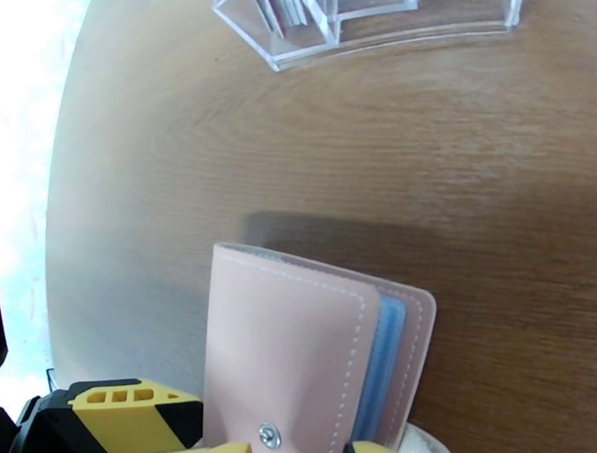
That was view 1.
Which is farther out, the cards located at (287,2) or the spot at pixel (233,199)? the spot at pixel (233,199)
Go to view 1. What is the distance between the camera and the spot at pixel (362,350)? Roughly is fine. about 86 mm
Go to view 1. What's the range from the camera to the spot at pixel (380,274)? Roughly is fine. about 109 mm
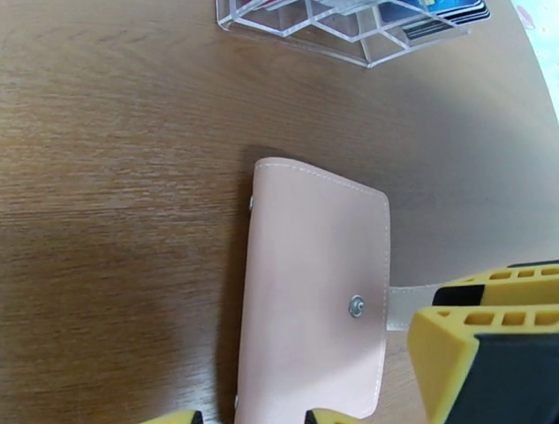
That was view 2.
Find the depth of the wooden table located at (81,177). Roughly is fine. about 113 mm
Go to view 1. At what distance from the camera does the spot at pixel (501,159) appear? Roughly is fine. about 87 mm
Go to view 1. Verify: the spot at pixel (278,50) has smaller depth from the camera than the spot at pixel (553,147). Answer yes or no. no
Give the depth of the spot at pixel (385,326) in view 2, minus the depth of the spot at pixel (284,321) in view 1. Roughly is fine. 56 mm
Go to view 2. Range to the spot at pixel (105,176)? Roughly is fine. about 117 mm
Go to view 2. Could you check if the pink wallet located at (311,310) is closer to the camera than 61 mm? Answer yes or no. no
